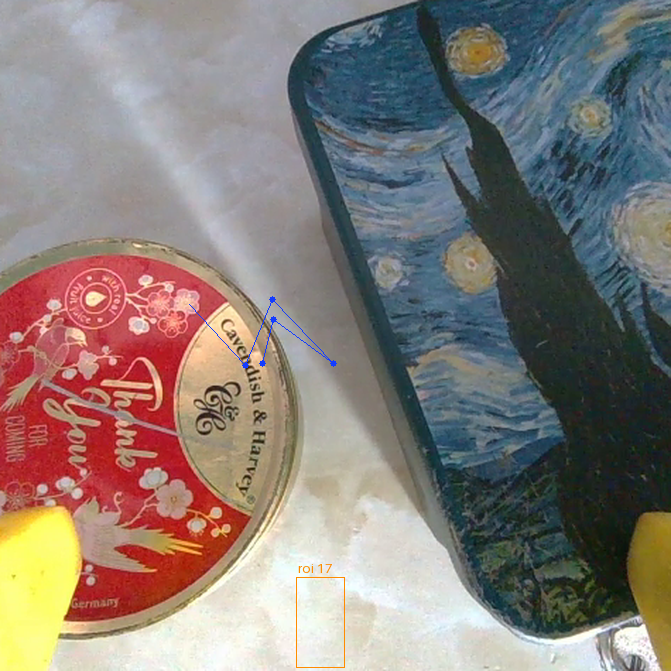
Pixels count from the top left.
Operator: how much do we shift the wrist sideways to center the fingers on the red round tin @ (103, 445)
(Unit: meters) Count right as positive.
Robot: -0.062
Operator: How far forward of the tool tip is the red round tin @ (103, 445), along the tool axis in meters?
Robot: 0.042
